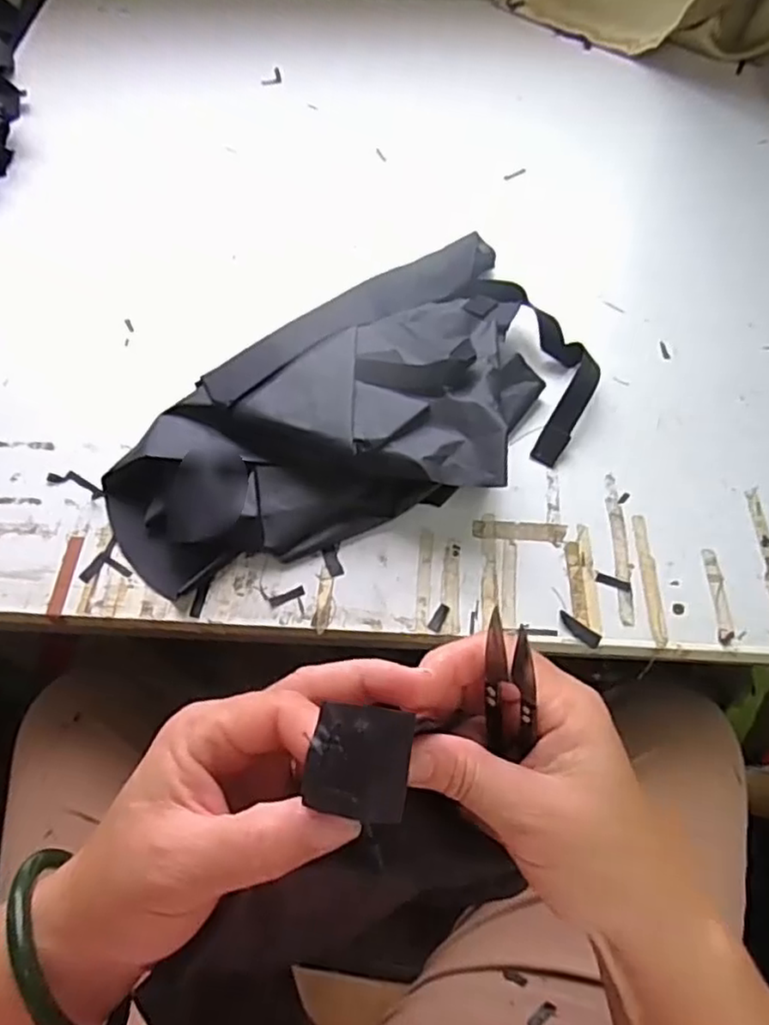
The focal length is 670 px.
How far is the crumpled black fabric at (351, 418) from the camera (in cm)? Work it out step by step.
Edges: (111, 530), (560, 327)
Actual span ≈ 38.8 cm
Span in the image = √((560 - 111)² + (530 - 327)²) = 493 px
Distance = focal length × actual span / span in the image = 670 × 38.8 / 493 = 52.7 cm
